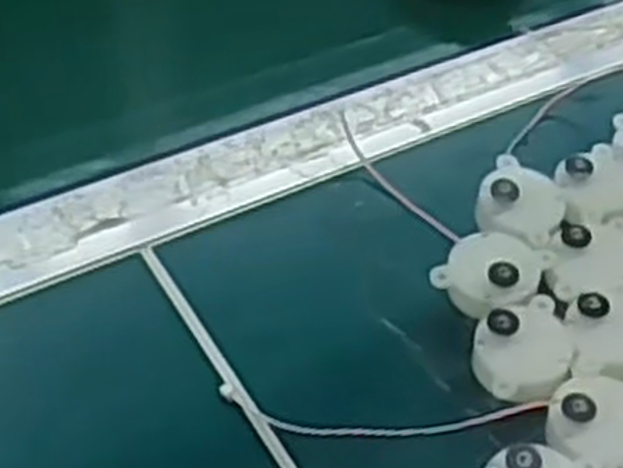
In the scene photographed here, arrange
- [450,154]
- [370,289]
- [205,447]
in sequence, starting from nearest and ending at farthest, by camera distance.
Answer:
[205,447] < [370,289] < [450,154]

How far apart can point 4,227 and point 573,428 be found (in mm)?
220

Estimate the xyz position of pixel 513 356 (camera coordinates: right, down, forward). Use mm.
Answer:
(66, 40, 366)

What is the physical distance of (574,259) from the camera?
0.40m

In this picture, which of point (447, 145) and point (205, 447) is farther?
point (447, 145)

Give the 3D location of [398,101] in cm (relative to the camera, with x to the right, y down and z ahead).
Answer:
(3.8, -5.8, 48.7)

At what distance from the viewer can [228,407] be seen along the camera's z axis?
37.7 centimetres

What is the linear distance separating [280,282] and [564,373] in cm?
11.1

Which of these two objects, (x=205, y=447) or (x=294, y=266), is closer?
(x=205, y=447)

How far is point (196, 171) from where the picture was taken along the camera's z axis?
0.45 meters

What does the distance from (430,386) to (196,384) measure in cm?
8.0

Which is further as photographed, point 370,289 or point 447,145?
point 447,145

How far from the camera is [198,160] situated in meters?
0.45

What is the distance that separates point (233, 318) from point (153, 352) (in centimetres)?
3.1

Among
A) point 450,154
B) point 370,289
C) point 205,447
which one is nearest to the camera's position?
point 205,447

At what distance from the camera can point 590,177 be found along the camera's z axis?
422mm

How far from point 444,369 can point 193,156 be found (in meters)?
0.14

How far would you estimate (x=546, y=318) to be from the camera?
0.38 meters

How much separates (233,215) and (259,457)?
109 millimetres

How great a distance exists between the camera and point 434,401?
38.1 cm

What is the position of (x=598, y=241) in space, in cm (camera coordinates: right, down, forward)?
(10.3, 0.3, 40.1)

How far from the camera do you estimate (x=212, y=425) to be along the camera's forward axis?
14.65 inches

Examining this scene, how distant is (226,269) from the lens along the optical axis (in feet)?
1.37
